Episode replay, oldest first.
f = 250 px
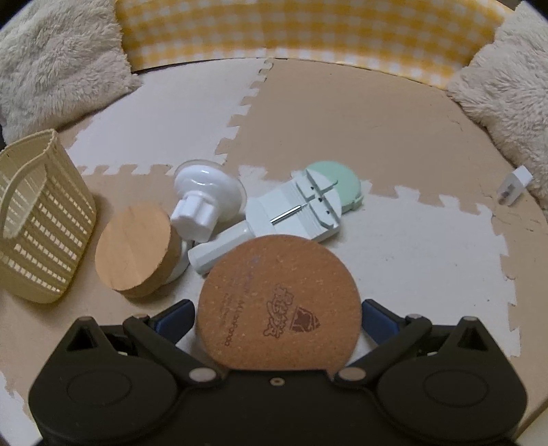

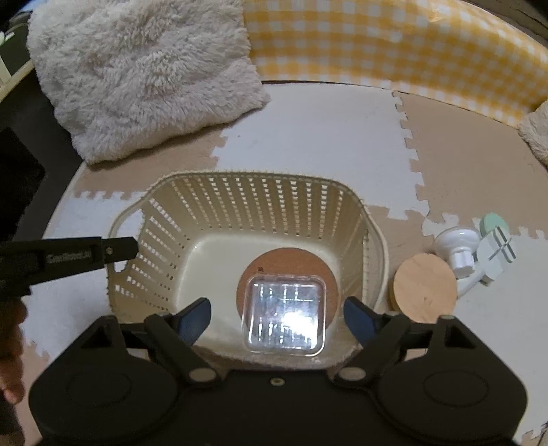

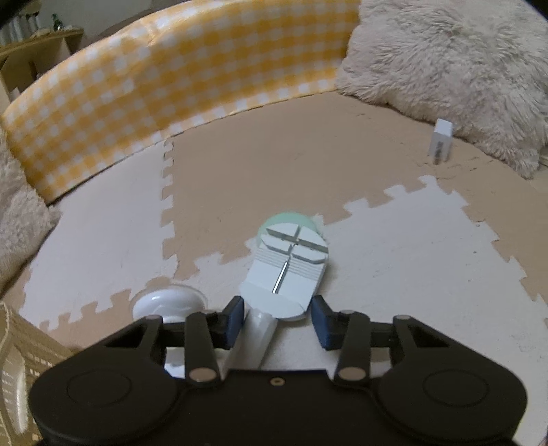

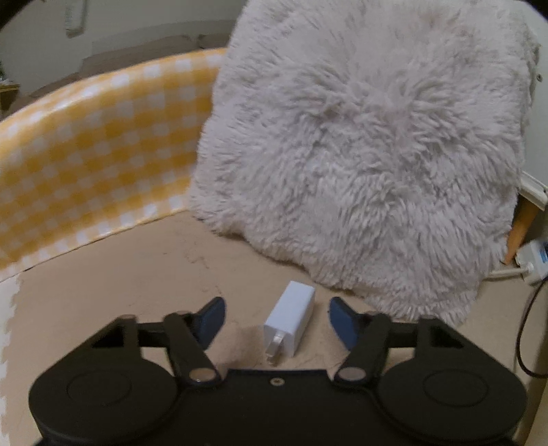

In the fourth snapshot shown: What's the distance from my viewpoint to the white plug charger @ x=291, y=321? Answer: 0.171 m
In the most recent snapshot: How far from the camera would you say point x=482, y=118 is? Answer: 0.118 m
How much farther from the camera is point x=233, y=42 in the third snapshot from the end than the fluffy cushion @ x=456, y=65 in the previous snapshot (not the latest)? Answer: 0.084 m
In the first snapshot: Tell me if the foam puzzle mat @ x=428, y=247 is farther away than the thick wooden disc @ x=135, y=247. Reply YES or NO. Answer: YES
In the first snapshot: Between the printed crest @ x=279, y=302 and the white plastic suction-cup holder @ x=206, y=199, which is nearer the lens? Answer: the printed crest
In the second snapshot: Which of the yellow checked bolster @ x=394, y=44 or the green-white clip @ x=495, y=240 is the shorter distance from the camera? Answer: the green-white clip
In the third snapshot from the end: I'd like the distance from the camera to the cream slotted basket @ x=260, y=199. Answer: 0.232 m
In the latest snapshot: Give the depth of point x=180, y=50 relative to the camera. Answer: 1.121 m
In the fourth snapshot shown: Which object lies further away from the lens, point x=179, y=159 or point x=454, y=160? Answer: point x=179, y=159
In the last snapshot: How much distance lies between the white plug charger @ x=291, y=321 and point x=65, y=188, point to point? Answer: 0.324 m
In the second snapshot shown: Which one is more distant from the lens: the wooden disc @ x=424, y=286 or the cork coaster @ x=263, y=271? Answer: the cork coaster
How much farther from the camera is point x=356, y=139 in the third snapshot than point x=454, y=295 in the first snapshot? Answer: 0.140 m
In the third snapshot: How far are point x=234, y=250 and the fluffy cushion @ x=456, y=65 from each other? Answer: 0.352 m
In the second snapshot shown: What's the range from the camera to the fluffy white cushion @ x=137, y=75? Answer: 0.262 m
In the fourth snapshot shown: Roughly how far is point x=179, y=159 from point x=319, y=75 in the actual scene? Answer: 0.236 m
